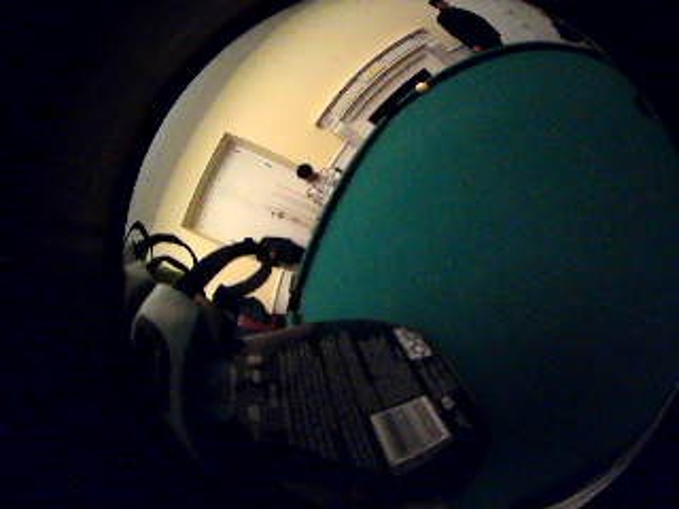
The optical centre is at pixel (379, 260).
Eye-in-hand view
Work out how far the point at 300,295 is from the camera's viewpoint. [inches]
25.1in
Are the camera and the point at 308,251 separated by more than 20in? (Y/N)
Y
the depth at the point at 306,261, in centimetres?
62.0cm
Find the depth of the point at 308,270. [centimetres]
62.8cm
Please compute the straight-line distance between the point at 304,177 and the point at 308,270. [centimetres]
168.9cm
